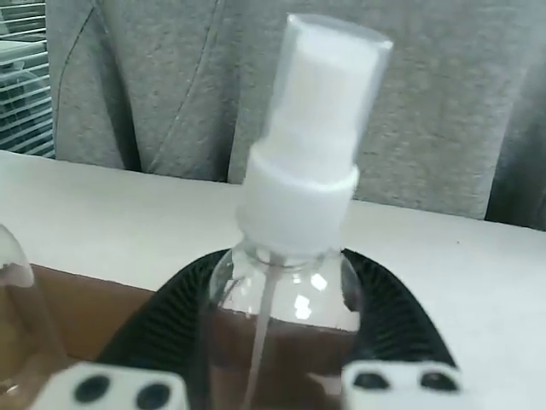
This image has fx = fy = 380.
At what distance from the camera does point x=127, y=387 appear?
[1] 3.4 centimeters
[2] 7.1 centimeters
2
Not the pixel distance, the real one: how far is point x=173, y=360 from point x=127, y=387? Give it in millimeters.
15 millimeters
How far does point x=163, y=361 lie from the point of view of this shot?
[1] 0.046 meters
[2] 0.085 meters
2
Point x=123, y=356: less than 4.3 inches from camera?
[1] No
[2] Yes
2
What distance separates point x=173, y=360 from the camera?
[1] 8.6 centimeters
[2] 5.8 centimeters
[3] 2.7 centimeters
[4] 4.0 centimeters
1
